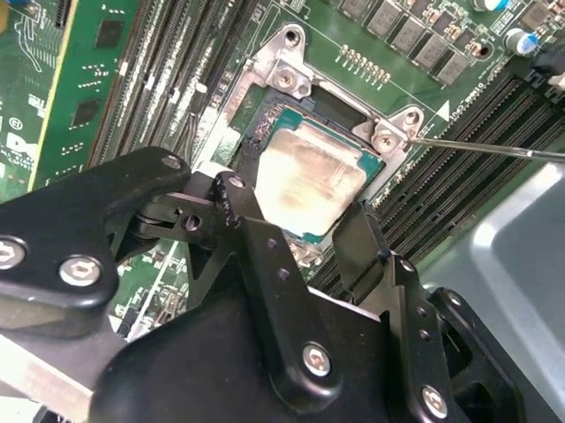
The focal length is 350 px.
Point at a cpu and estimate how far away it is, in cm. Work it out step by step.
Location: (309, 176)
Edge pixels: (261, 154), (351, 201)
Span in pixels = sqrt((351 - 261)^2 + (201 - 154)^2) = 102 px
Real span: about 4.5 cm
Distance from the camera = focal length * real span / span in pixels = 350 * 4.5 / 102 = 15.4 cm
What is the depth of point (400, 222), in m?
0.166
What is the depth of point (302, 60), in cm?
12.7
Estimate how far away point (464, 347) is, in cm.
9.8
